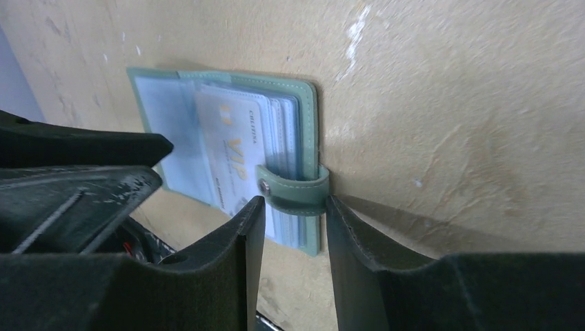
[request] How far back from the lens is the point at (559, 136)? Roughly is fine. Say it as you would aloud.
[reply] nine centimetres
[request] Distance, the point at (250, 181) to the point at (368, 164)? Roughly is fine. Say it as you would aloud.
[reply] seven centimetres
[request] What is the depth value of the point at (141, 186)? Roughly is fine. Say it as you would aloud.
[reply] fifteen centimetres
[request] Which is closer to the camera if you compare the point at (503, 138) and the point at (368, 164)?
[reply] the point at (503, 138)
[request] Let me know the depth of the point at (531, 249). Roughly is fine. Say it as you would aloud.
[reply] ten centimetres
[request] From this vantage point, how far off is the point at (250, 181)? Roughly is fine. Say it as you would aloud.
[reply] eighteen centimetres
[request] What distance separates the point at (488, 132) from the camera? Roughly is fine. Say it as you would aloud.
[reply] ten centimetres
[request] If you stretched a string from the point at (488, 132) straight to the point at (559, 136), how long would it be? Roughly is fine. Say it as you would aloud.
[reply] two centimetres
